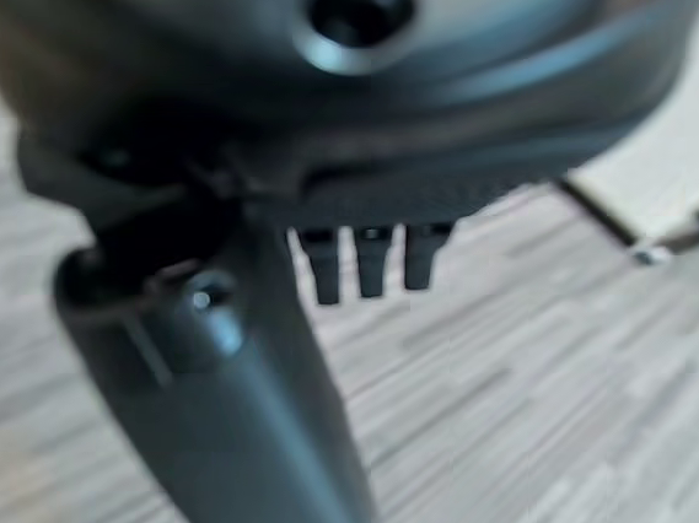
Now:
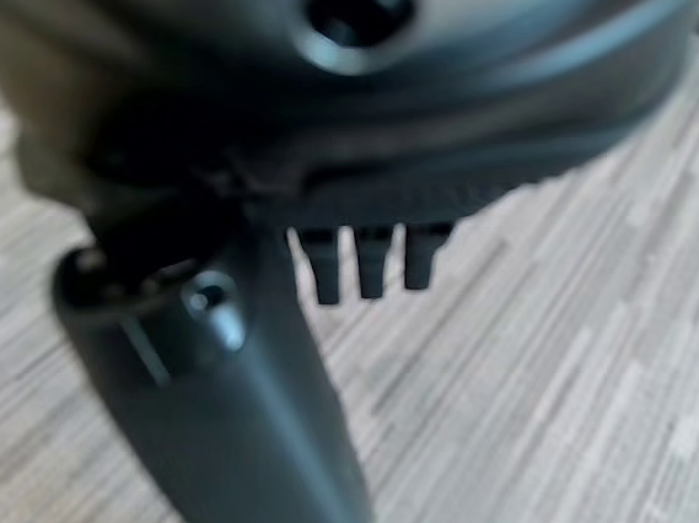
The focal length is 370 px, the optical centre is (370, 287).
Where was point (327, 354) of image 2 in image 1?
hidden
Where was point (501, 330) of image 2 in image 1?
[480, 455]
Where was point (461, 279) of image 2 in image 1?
[455, 391]
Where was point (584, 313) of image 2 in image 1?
[563, 463]
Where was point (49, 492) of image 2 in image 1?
[5, 473]
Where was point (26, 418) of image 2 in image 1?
[16, 393]
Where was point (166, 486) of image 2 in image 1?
on the gripper
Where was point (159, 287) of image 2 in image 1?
on the gripper
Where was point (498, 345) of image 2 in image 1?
[473, 468]
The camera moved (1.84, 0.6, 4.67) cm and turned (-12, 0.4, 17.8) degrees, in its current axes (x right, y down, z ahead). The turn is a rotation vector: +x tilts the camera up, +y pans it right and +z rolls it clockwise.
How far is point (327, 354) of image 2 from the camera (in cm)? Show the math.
Match in image 1: hidden, so can't triangulate
Depth ≈ 58.5 cm
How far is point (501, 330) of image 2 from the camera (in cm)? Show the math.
Match in image 1: (480, 455)
Lens distortion: small
Corrected for the turn = (480, 455) rotated by (12, -0.4, -17.8) degrees = (503, 332)
Shift in x = 503 − 501 = 2 px, too small to triangulate
Depth ≈ 65.4 cm
